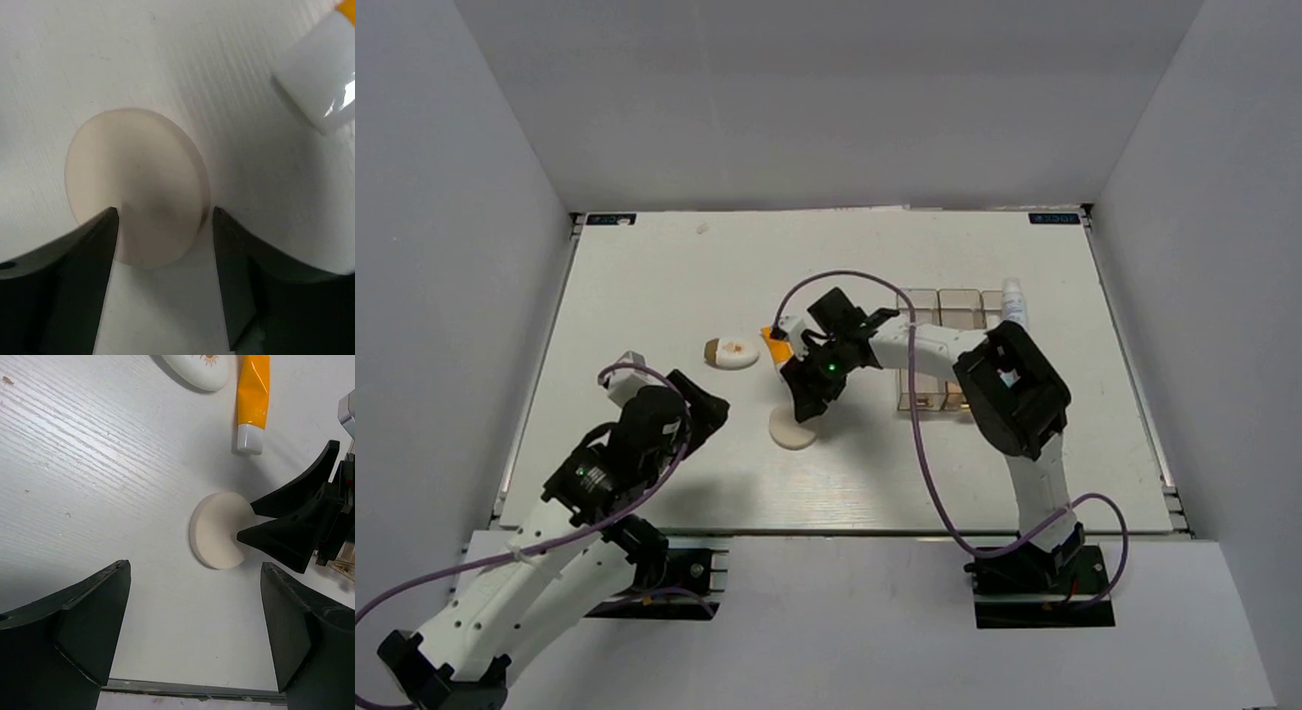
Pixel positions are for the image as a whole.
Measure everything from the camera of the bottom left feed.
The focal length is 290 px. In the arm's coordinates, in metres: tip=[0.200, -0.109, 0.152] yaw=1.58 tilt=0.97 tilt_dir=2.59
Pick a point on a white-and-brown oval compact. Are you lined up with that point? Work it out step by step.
White-and-brown oval compact: pixel (195, 366)
Spot straight below the gripper: (104, 539)
Gap right in the picture: about 0.081 m
Gap up in the picture: about 0.160 m
Picture right, in the arm's axes = (cos(yaw), sin(yaw)) = (cos(1.58), sin(1.58)) = (-0.009, 1.000)
Picture up, in the arm's axes = (-sin(yaw), cos(yaw)) = (-1.000, -0.009)
Move = gap right * picture right + gap up * picture up = 0.081 * (-0.009, 1.000) + 0.160 * (-1.000, -0.009) = (-0.161, 0.080) m
Goal = tip + move = (0.200, -0.109) + (-0.161, 0.080) = (0.039, -0.029) m
Length of the move = sqrt((-0.161)^2 + 0.080^2) = 0.180 m
Lined up (within 0.02 m)? 0.180 >= 0.02, so no
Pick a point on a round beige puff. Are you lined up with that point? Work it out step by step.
Round beige puff: pixel (216, 532)
Spot straight below the gripper: (104, 539)
Gap right in the picture: about 0.117 m
Gap up in the picture: about 0.000 m
Picture right, in the arm's axes = (cos(yaw), sin(yaw)) = (cos(1.58), sin(1.58)) = (-0.009, 1.000)
Picture up, in the arm's axes = (-sin(yaw), cos(yaw)) = (-1.000, -0.009)
Move = gap right * picture right + gap up * picture up = 0.117 * (-0.009, 1.000) + 0.000 * (-1.000, -0.009) = (-0.001, 0.117) m
Goal = tip + move = (0.200, -0.109) + (-0.001, 0.117) = (0.199, 0.008) m
Length of the move = sqrt((-0.001)^2 + 0.117^2) = 0.117 m
Lined up (within 0.02 m)? 0.117 >= 0.02, so no
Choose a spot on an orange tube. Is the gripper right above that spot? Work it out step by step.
Orange tube: pixel (253, 384)
Spot straight below the gripper: (104, 539)
Gap right in the picture: about 0.162 m
Gap up in the picture: about 0.163 m
Picture right, in the arm's axes = (cos(yaw), sin(yaw)) = (cos(1.58), sin(1.58)) = (-0.009, 1.000)
Picture up, in the arm's axes = (-sin(yaw), cos(yaw)) = (-1.000, -0.009)
Move = gap right * picture right + gap up * picture up = 0.162 * (-0.009, 1.000) + 0.163 * (-1.000, -0.009) = (-0.164, 0.161) m
Goal = tip + move = (0.200, -0.109) + (-0.164, 0.161) = (0.036, 0.052) m
Length of the move = sqrt((-0.164)^2 + 0.161^2) = 0.230 m
Lined up (within 0.02 m)? 0.230 >= 0.02, so no
